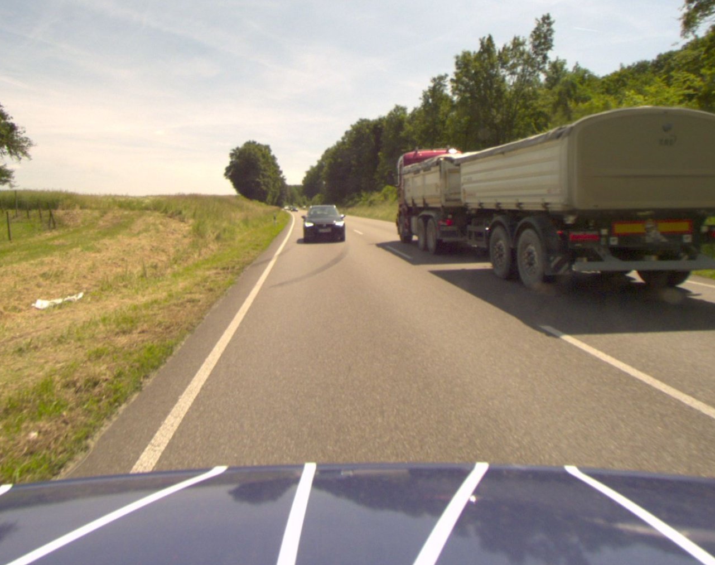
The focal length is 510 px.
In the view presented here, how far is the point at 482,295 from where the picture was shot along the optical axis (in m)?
9.20

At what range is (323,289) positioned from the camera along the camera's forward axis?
10.0m

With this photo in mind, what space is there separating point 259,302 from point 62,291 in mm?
5781

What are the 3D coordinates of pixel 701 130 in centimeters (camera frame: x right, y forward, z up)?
(307, 474, 139)

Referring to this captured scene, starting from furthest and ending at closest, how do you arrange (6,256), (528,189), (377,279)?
1. (6,256)
2. (377,279)
3. (528,189)

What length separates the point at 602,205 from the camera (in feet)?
21.4

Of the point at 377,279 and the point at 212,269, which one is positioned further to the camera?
the point at 212,269

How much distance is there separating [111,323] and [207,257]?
33.9ft

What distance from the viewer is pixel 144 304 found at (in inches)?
362

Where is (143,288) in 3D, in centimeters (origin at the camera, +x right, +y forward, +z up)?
(-500, 1151, -12)

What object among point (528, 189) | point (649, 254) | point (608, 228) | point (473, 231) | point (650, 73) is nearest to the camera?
point (649, 254)

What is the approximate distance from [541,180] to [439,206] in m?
6.18

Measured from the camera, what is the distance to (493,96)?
168ft

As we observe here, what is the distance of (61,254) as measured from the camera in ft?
55.0

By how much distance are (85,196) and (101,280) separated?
22.6m

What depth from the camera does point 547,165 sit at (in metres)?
7.54

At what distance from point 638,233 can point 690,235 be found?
112 centimetres

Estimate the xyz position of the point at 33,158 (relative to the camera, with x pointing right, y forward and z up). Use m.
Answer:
(-30.88, 44.34, 11.61)

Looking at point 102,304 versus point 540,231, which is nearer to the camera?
point 540,231

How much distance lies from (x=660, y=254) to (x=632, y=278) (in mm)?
432

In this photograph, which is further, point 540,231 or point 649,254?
point 540,231

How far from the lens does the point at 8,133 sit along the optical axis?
125ft

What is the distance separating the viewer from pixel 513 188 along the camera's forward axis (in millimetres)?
8889
